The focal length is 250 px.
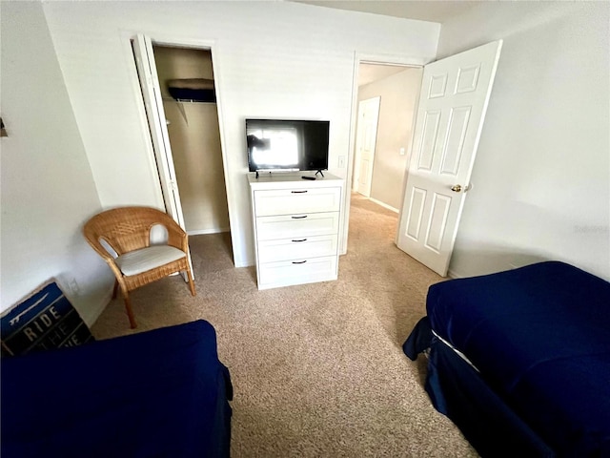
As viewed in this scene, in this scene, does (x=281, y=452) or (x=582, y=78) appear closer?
(x=281, y=452)

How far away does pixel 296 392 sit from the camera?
1434 mm

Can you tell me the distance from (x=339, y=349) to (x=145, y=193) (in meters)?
2.14

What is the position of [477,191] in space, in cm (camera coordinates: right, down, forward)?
(156, -34, 224)

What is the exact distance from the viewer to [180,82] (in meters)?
2.73

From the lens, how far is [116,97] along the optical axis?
2.01 metres

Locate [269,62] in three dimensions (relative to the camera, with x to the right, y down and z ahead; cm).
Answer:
(-32, -147, 220)

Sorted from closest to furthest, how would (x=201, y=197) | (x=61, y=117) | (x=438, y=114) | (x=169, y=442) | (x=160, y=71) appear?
1. (x=169, y=442)
2. (x=61, y=117)
3. (x=438, y=114)
4. (x=160, y=71)
5. (x=201, y=197)

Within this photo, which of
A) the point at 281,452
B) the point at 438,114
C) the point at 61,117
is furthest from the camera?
the point at 438,114

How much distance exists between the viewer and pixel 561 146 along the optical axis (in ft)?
5.40

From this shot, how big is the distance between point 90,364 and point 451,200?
271cm

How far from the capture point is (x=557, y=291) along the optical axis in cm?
130

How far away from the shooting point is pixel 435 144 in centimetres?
245

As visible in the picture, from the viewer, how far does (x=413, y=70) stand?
383 centimetres

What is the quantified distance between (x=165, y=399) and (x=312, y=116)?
2.41 m

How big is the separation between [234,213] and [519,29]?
2.73 metres

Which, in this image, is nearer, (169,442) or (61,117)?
(169,442)

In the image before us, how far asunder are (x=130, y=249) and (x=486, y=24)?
3.55 metres

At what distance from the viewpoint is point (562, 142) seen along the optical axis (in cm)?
164

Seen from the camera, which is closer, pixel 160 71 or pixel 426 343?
pixel 426 343

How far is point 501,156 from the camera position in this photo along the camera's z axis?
6.64ft

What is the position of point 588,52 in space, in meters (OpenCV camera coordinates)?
(1.70, -1.06, 1.49)

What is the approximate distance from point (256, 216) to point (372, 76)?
4.01 m
